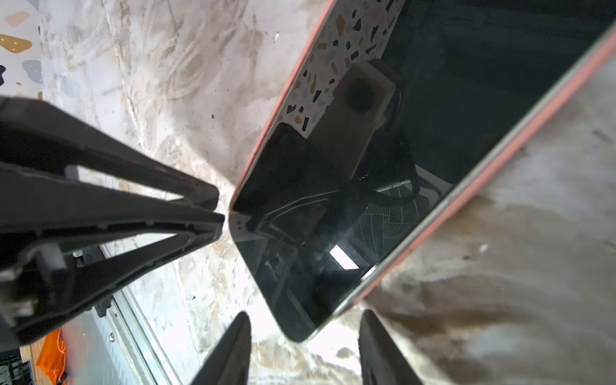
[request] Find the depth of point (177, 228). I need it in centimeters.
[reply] Estimated at 10.9 centimeters.
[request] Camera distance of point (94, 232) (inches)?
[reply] 3.4 inches or so.
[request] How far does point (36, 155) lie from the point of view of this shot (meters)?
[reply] It's about 0.092 meters away.
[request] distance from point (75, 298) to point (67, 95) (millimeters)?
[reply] 372 millimeters
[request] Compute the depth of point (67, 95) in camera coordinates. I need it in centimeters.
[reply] About 34.2 centimeters from the camera.
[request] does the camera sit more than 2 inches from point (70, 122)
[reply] Yes
